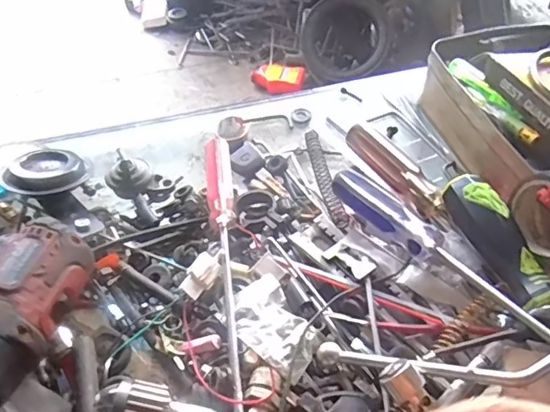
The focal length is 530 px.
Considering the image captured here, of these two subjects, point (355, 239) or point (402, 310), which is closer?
point (402, 310)

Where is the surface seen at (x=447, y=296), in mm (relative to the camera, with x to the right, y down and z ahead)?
(110, 58, 345)

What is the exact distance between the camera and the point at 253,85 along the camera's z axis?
2232 millimetres

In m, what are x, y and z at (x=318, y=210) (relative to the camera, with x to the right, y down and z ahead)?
(0.033, 0.003, 0.404)

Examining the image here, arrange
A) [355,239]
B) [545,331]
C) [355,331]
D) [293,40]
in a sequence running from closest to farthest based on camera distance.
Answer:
[545,331] → [355,331] → [355,239] → [293,40]

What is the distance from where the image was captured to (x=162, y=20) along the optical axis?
2579 mm

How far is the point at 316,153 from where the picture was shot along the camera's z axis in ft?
1.482

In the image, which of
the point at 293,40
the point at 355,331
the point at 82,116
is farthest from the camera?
the point at 293,40

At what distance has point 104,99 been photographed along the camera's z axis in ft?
7.188

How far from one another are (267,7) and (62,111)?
110.2 centimetres

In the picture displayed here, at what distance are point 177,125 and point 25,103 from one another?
6.394 feet

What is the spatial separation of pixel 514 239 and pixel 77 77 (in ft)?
7.557

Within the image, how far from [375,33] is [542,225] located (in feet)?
6.785

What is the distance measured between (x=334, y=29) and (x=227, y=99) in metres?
0.542

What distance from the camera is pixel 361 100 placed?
0.506 m

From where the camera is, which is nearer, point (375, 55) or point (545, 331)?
point (545, 331)

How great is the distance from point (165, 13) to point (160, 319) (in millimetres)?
2529

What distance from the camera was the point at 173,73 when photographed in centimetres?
231.2

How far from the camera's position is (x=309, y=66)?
7.503 ft

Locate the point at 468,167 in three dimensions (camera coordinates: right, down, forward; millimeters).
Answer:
(161, -32, 446)

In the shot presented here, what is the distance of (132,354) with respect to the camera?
33.2 cm

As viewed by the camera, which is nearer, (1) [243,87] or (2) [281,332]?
(2) [281,332]

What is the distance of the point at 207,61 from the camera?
235.3 cm
